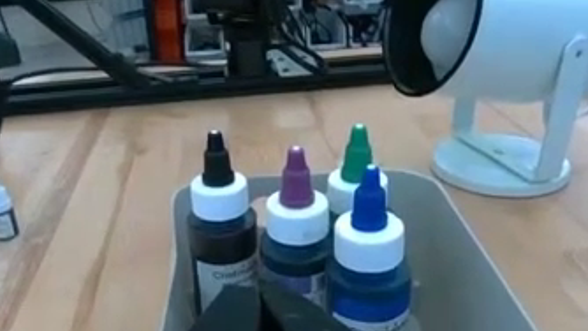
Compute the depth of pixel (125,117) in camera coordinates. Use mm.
Looks like 655 millimetres.
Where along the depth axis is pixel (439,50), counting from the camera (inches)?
Its depth is about 17.4 inches.
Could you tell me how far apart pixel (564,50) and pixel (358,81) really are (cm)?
I get 33.3 centimetres.
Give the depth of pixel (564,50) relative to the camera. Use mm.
406 millimetres, roughly.
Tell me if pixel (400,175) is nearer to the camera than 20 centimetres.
No
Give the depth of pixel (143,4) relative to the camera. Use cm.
Depth: 243.1 centimetres.
